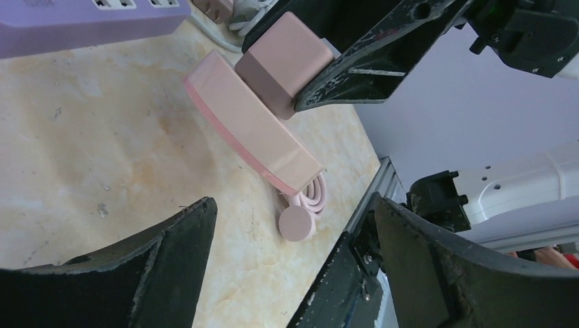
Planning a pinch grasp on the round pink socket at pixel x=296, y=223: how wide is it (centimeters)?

~3.8 cm.

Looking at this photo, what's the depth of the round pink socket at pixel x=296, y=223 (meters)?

~0.312 m.

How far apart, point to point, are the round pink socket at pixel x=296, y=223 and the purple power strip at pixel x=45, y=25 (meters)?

~0.249 m.

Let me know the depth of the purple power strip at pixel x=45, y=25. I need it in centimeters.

~16.1 cm.

